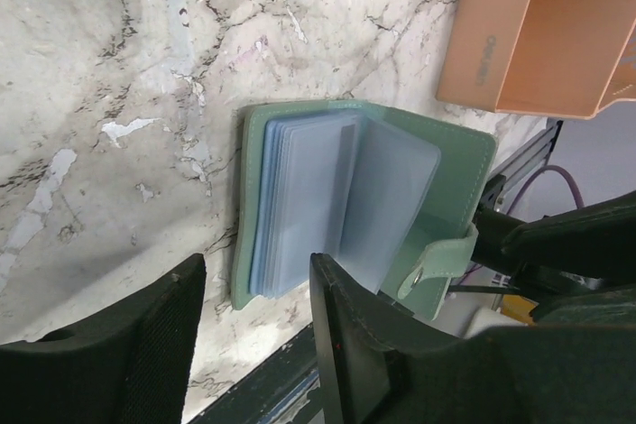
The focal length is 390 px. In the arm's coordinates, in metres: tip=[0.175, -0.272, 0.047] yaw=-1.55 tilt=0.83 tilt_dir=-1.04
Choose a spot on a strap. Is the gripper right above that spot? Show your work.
Strap: pixel (443, 259)
Where the gripper would land: (199, 224)
Gap right in the image: about 0.074 m
Gap up in the image: about -0.015 m
Image right, in the arm's axes = (cos(yaw), sin(yaw)) = (cos(-1.55), sin(-1.55)) = (0.021, -1.000)
Image up, in the arm's axes = (-sin(yaw), cos(yaw)) = (1.000, 0.021)
Move = gap right * image right + gap up * image up = 0.074 * (0.021, -1.000) + (-0.015) * (1.000, 0.021) = (-0.013, -0.074) m
Goal = tip + move = (0.175, -0.272) + (-0.013, -0.074) = (0.162, -0.346) m
Length of the move = sqrt((-0.013)^2 + (-0.074)^2) = 0.075 m
Lined up (within 0.02 m)? 0.075 >= 0.02, so no
